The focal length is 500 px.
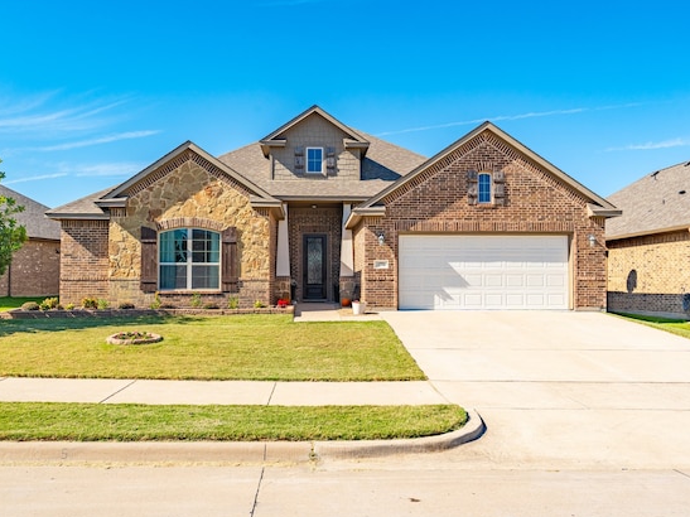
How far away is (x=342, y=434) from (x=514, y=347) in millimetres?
6627

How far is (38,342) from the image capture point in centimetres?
1062

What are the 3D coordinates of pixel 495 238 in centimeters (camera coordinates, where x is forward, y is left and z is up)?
(1583, -469, 61)

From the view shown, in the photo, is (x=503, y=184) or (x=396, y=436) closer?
(x=396, y=436)

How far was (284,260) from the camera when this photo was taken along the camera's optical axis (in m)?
17.8

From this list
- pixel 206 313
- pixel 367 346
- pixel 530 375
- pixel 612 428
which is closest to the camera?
pixel 612 428

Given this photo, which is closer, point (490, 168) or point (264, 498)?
point (264, 498)

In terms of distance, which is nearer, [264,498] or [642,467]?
[264,498]

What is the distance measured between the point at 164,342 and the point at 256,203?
20.3 ft

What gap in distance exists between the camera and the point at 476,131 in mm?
15870

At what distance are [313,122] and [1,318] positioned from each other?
1275cm

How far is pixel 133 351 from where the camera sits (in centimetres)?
978

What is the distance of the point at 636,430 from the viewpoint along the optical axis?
5885 millimetres

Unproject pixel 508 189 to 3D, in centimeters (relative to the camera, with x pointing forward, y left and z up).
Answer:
(1578, -511, 214)

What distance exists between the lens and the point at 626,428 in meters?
5.97

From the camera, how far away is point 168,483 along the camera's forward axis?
14.3 feet

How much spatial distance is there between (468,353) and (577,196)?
8.43 meters

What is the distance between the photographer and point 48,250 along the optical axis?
23903 mm

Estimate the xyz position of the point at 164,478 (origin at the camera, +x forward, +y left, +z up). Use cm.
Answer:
(446, 160, -195)

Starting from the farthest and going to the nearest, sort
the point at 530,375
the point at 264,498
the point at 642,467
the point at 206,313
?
the point at 206,313
the point at 530,375
the point at 642,467
the point at 264,498

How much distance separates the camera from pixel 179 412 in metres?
5.90

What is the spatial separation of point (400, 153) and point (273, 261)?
9.33 m

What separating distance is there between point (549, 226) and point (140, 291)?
12828mm
